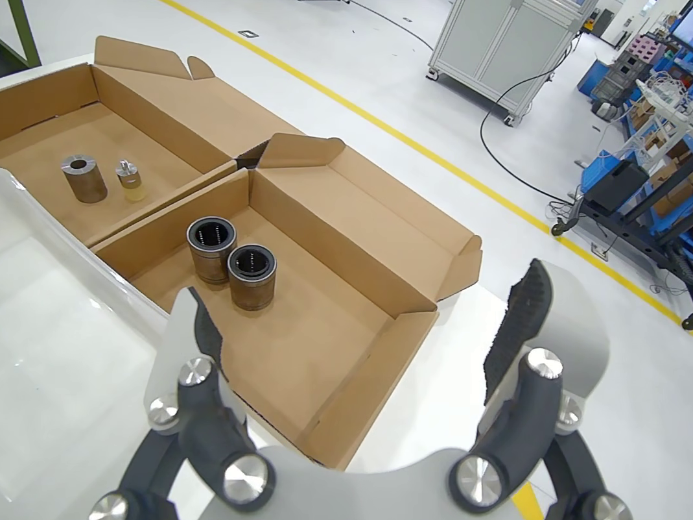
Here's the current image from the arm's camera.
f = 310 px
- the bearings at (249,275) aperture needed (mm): 49
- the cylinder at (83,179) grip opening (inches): 1.6
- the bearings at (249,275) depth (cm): 34.0
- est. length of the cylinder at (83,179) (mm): 61
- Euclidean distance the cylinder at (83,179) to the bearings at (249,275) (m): 0.263
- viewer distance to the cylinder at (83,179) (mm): 373
